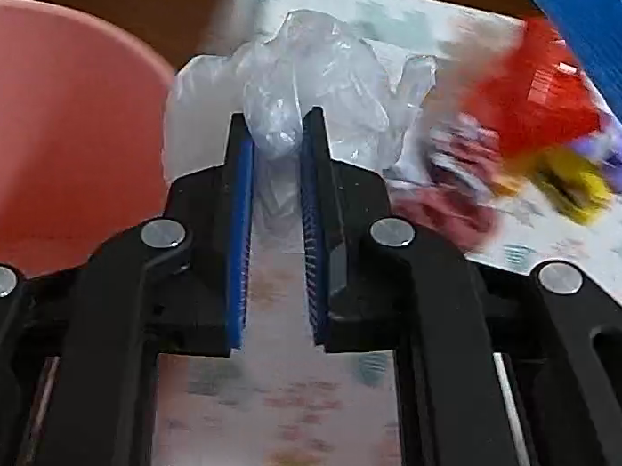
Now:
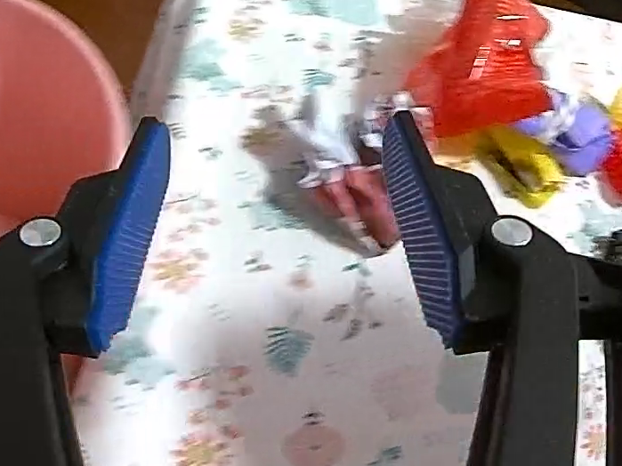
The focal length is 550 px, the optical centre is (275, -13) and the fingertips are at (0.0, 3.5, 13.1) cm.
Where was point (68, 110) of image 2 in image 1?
[126, 128]
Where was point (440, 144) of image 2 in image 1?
[503, 165]
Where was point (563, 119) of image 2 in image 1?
[610, 139]
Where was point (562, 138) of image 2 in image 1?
[612, 158]
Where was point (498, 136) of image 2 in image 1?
[552, 156]
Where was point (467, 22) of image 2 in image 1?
[524, 49]
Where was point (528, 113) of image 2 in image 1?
[580, 134]
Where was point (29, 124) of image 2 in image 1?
[82, 142]
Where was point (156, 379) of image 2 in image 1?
[243, 398]
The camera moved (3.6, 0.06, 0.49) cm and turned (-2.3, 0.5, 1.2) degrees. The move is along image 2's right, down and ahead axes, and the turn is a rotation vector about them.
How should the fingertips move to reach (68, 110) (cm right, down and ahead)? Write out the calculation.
Same point in image 1: (126, 128)
Lens distortion: too large to triangulate
Estimated depth ~ 26.4 cm
Right of the camera ~ -10.6 cm
Down from the camera ~ 6.4 cm
From the fingertips = (right, down, depth) - fingertips = (-10.6, 6.4, 26.4) - (0.0, 3.5, 13.1) = (-10.6, 2.9, 13.3) cm
Would closing now pinch that exact spot? no
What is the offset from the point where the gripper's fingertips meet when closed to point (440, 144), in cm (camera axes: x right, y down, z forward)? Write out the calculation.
Same point in image 1: (503, 165)
Lens distortion: too large to triangulate
Estimated depth ~ 28.9 cm
Right of the camera ~ 9.2 cm
Down from the camera ~ 8.8 cm
From the fingertips = (right, down, depth) - fingertips = (9.2, 8.8, 28.9) - (0.0, 3.5, 13.1) = (9.2, 5.3, 15.8) cm
Would closing now pinch that exact spot? no
